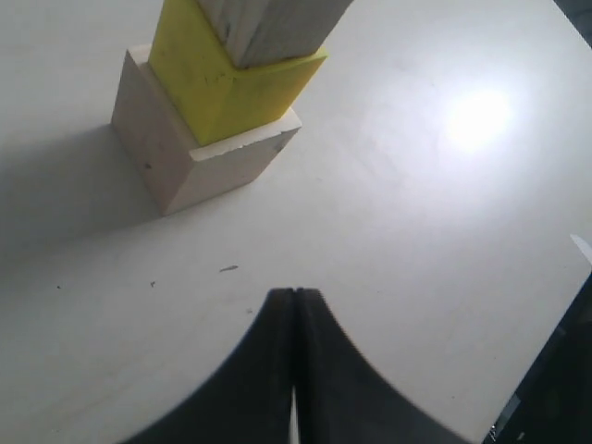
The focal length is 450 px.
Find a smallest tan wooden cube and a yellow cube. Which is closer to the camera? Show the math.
Smallest tan wooden cube: pixel (183, 173), depth ≈ 26.0 cm
Yellow cube: pixel (223, 101), depth ≈ 21.8 cm
Comparison: 21.8 < 26.0
Answer: yellow cube
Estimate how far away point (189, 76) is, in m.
0.23
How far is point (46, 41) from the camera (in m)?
0.32
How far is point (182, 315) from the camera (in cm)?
28.8
